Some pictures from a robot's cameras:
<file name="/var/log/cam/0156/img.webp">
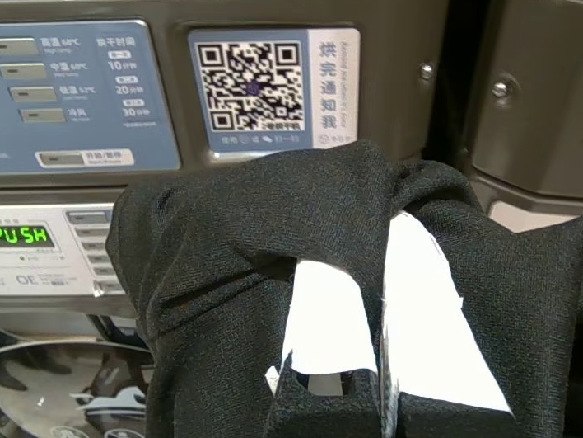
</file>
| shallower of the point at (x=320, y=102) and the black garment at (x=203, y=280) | black garment at (x=203, y=280) |
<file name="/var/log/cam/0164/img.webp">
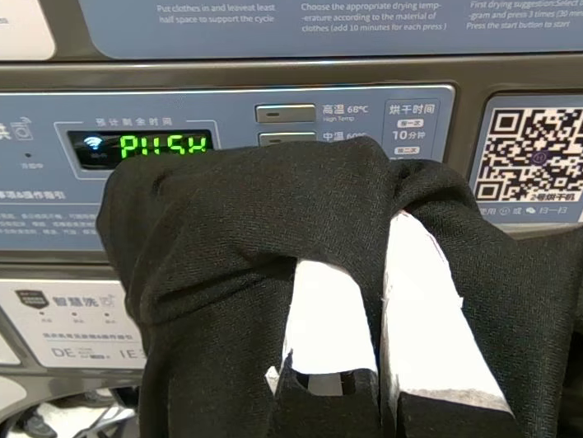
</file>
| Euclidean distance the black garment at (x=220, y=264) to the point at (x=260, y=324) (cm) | 1.8 |
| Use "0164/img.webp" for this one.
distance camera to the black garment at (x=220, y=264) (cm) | 13.2 |
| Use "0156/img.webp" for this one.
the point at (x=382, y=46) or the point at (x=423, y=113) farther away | point at (x=423, y=113) |
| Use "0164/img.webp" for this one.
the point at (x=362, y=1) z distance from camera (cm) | 22.0 |
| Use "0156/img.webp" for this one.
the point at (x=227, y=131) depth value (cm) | 36.7 |
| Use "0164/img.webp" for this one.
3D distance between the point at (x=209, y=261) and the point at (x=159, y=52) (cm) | 13.6 |
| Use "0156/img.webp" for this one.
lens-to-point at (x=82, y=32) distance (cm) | 31.3 |
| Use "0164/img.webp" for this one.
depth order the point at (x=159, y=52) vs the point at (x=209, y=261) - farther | point at (x=159, y=52) |
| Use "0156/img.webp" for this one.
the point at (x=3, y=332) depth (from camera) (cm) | 55.5 |
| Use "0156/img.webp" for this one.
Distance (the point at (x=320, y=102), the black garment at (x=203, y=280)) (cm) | 23.6 |
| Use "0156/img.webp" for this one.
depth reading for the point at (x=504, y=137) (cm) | 35.9 |
